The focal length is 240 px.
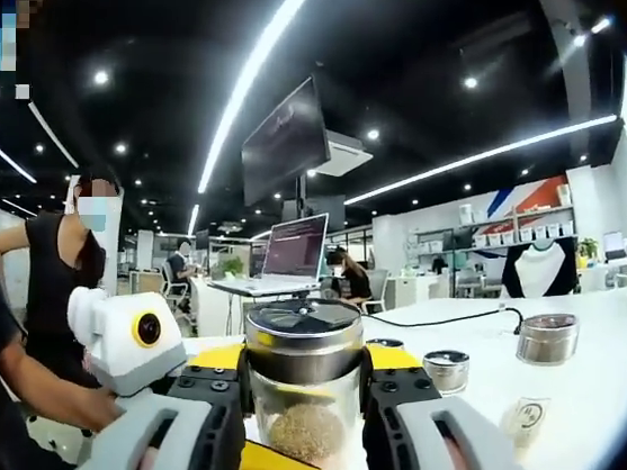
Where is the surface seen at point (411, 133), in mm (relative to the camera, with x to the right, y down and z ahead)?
(1540, -1598, 3262)

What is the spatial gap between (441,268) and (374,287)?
3.19 meters

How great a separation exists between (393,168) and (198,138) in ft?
11.62

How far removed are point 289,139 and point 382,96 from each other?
8.009 ft

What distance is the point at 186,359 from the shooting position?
6.11 inches

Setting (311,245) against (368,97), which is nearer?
(311,245)

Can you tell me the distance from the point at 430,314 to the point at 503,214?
15.717 ft

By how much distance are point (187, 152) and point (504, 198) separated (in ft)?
20.76

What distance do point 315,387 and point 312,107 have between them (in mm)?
795

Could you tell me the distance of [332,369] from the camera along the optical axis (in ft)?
0.27

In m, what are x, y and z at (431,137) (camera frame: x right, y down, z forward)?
(1.919, -1.580, 3.282)

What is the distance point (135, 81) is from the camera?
177.2 cm

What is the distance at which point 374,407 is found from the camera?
6.1 cm

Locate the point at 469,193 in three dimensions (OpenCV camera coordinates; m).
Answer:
(3.572, -0.952, 4.524)

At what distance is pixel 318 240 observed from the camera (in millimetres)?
802

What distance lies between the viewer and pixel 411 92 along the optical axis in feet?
7.93

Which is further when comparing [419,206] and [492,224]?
[419,206]

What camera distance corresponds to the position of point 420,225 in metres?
5.28

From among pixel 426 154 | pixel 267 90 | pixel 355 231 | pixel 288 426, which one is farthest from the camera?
pixel 355 231

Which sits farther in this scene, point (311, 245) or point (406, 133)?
point (406, 133)

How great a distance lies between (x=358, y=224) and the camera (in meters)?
5.92

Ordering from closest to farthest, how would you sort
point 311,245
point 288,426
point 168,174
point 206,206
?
point 288,426 < point 311,245 < point 168,174 < point 206,206

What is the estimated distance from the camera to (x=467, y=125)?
2.79m
